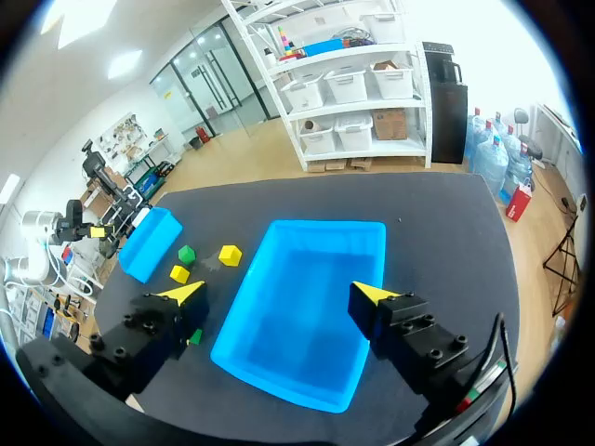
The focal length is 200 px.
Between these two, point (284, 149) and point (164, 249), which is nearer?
point (164, 249)

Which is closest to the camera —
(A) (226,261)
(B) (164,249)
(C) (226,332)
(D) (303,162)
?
(C) (226,332)

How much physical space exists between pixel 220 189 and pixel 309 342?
0.52 metres

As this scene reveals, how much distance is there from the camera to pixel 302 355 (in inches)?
8.50

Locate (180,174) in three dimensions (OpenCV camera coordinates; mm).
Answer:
(-1947, -794, 3230)

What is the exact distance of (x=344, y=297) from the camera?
0.831ft

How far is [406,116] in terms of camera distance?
1311mm

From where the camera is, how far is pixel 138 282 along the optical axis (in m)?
0.46

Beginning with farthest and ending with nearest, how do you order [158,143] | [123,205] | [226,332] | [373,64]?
[158,143], [123,205], [373,64], [226,332]

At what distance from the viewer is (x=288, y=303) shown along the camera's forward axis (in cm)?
27.7

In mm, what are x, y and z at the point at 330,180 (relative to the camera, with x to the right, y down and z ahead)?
(102, -82, 436)

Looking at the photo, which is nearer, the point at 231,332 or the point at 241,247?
the point at 231,332

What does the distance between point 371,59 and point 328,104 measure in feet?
1.96

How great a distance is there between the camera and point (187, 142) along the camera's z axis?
13.980ft

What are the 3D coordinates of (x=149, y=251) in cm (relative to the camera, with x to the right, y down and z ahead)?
(-37.9, 9.6, 44.6)

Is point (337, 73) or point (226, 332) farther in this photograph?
point (337, 73)

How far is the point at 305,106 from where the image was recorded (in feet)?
4.24

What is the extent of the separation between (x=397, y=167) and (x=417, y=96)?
1.986ft

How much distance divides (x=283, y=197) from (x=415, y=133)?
152.4cm

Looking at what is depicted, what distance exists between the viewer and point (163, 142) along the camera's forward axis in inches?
150.34

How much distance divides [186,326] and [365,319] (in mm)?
85

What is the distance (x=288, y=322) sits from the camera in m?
0.26

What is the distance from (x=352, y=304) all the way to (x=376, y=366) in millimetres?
173
